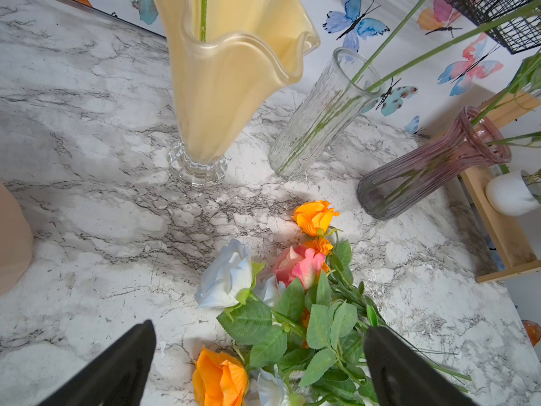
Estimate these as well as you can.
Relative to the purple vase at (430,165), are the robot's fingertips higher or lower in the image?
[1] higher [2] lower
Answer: [2]
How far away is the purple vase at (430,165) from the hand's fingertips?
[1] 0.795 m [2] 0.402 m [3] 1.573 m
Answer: [2]
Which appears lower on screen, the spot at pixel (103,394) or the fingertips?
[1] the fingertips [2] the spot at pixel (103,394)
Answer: [2]
